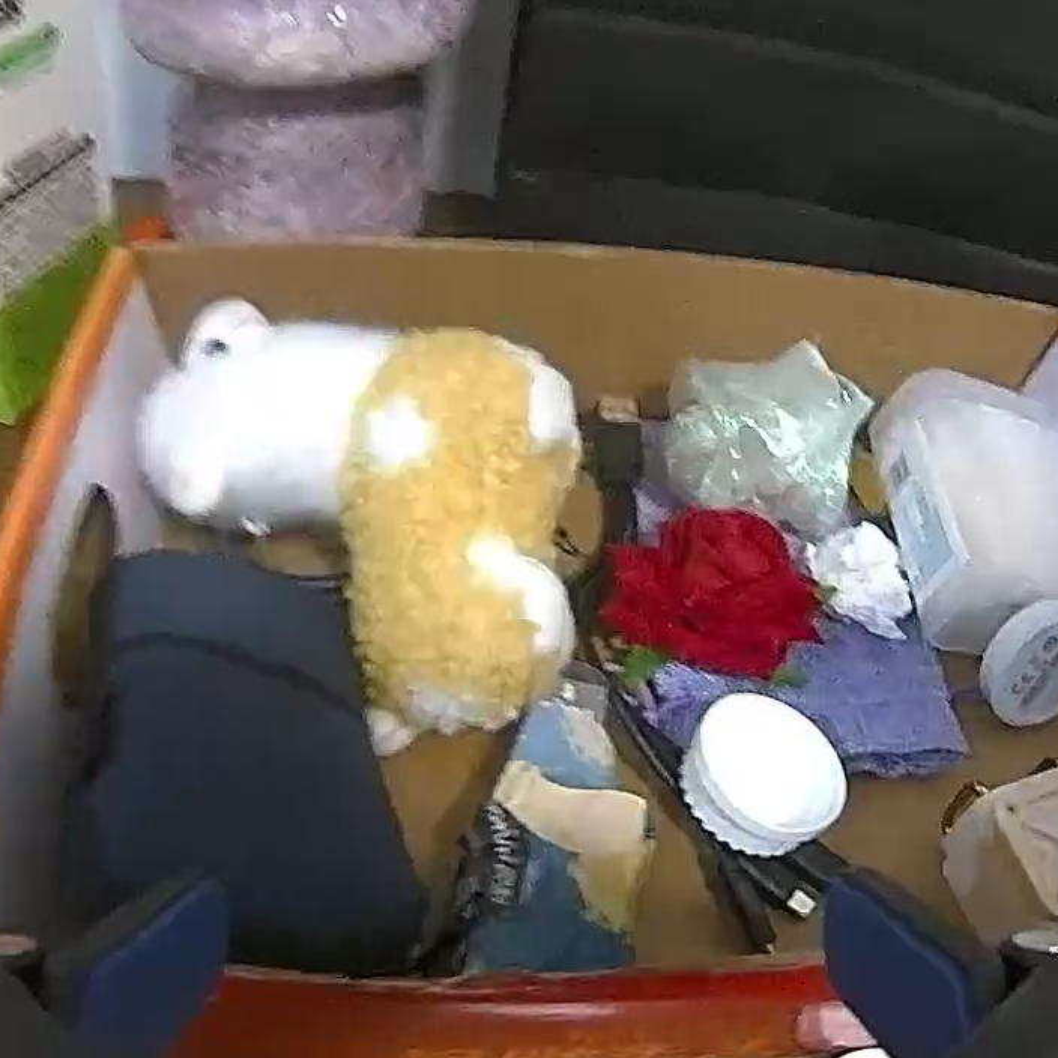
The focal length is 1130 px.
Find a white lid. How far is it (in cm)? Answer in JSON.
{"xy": [768, 770], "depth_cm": 27.3}
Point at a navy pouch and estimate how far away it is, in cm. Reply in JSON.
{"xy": [227, 732], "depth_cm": 20.9}
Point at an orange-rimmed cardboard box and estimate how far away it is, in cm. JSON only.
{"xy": [843, 304], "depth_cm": 35.8}
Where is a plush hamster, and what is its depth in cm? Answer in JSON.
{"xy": [438, 507], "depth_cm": 26.8}
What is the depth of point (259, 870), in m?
0.190
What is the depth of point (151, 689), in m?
0.211
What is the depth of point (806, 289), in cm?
35.3
